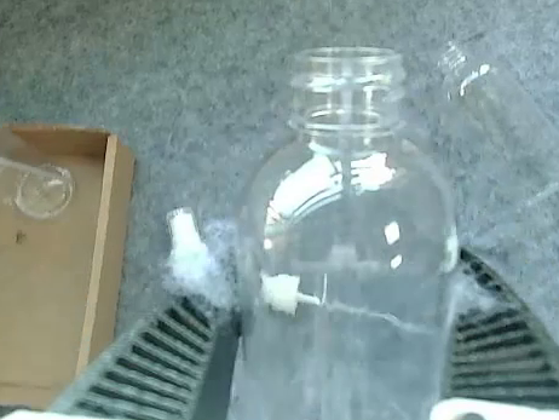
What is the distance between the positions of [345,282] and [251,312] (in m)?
0.022

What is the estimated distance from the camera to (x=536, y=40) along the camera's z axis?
13.93 inches

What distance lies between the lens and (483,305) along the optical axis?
0.104 m

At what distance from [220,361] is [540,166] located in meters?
0.294

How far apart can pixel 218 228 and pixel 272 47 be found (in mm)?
127

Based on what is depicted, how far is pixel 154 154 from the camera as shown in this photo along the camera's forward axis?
1.160 ft

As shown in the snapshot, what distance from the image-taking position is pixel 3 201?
35.1 centimetres

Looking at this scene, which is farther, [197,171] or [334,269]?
[197,171]

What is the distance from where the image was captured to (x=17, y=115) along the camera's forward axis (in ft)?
1.196

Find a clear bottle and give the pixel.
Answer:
(345, 174)

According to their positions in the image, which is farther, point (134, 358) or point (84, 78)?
point (84, 78)

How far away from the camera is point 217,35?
36.8cm

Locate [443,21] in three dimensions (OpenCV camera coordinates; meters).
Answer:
(0.110, -0.126, 0.360)

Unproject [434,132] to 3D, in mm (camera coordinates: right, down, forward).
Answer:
(99, -49, 345)

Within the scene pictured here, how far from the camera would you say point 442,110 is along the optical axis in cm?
34.8

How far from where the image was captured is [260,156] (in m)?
0.347

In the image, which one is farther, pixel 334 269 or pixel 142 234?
pixel 142 234

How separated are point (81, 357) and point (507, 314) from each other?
0.245 metres
